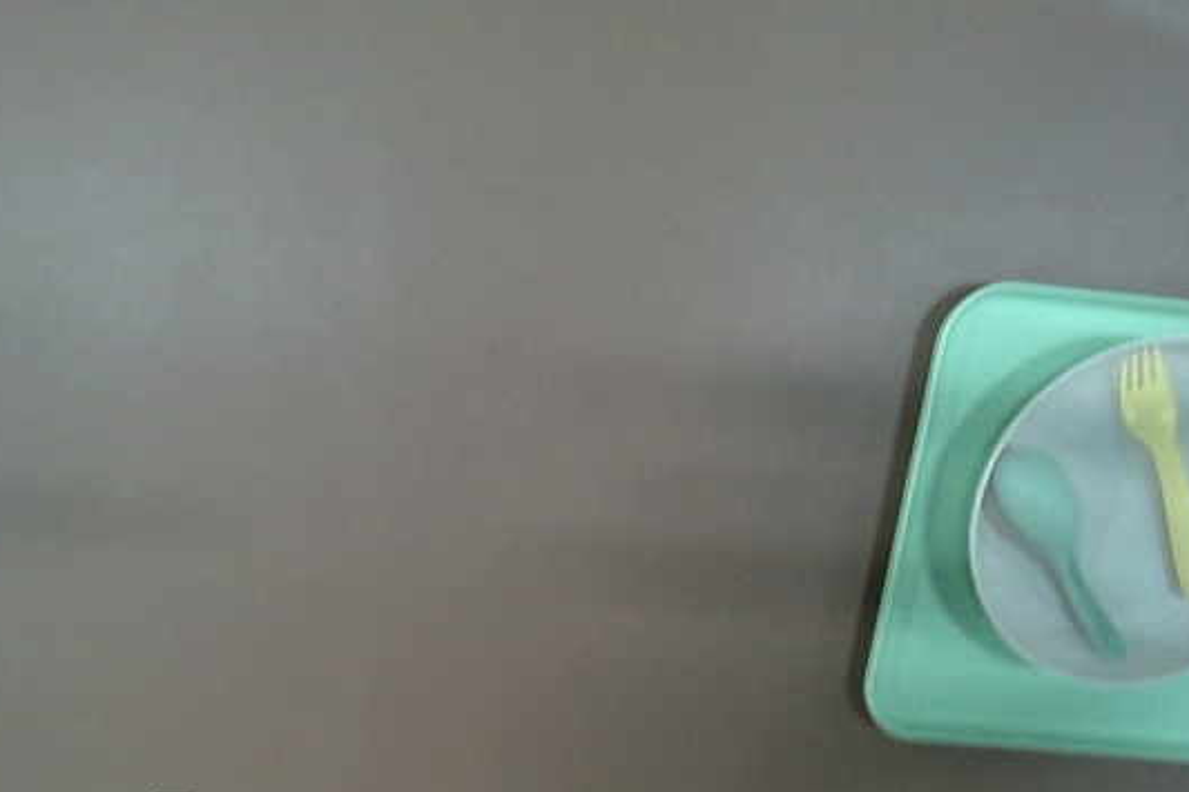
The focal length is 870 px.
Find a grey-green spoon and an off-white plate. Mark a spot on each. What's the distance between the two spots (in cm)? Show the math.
Grey-green spoon: at (1033, 494), depth ≈ 48.8 cm
Off-white plate: at (1069, 420), depth ≈ 47.8 cm
Difference across the image ≈ 4.3 cm
Depth difference = 48.8 - 47.8 = 1.0 cm
Total distance = √(difference across the image² + depth difference²) = √(4.3² + 1.0²) = 4.4 cm
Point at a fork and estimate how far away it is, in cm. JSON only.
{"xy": [1143, 387], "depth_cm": 47.2}
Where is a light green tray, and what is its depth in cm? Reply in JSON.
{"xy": [940, 681], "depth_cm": 51.5}
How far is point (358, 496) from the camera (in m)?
0.486
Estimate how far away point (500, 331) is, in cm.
46.8
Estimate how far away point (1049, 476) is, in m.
0.486
